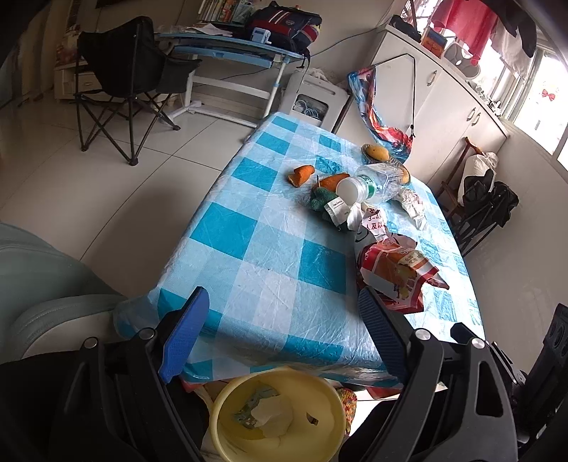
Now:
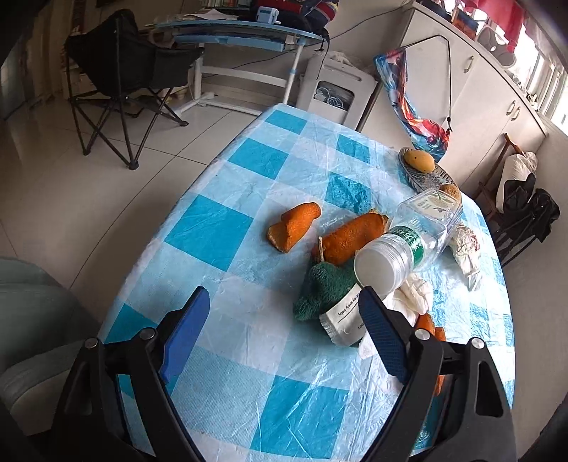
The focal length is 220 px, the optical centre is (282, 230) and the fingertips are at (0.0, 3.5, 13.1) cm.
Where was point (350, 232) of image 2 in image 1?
[332, 179]
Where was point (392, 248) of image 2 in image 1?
[357, 180]
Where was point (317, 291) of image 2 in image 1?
[321, 196]
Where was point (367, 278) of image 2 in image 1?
[344, 196]
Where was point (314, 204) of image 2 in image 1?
[311, 166]
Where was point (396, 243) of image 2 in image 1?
[359, 179]
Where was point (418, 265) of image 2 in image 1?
[372, 197]
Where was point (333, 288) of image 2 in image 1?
[329, 195]
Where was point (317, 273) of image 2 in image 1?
[319, 189]
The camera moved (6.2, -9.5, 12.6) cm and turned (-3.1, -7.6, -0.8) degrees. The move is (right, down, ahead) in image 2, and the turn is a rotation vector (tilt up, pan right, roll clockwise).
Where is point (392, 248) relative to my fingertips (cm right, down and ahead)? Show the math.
In image 1: (357, 180)
Lens distortion: too large to triangulate
Depth by eye ≈ 13.8 cm
Right of the camera ≈ 7.6 cm
Down from the camera ≈ 1.3 cm
From the fingertips = (right, down, depth) − fingertips = (7.6, 1.3, 13.8) − (0.0, 3.5, 13.1) = (7.6, -2.2, 0.7) cm
Between the fingers? no
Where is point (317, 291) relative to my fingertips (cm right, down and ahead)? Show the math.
In image 1: (321, 196)
Lens distortion: small
With the camera's turn undone = (321, 196) rotated by (3.1, 7.6, 0.8) degrees = (353, 183)
Parallax in y = 183 − 291 = -108 px
Pixels from centre = 183 − 230 = -47 px
Depth = (focal length × move down − pixels from centre × move ahead) ÷ parallax = (220 × (-9.5) − (-47) × 12.6) ÷ (-108) = (-2090 − (-592.2)) ÷ (-108) = -1497.8 ÷ (-108) = 13.9 cm
Right of the camera ≈ 2.3 cm
Down from the camera ≈ 4.0 cm
From the fingertips = (right, down, depth) − fingertips = (2.3, 4.0, 13.9) − (0.0, 3.5, 13.1) = (2.3, 0.5, 0.8) cm
Between the fingers? maybe
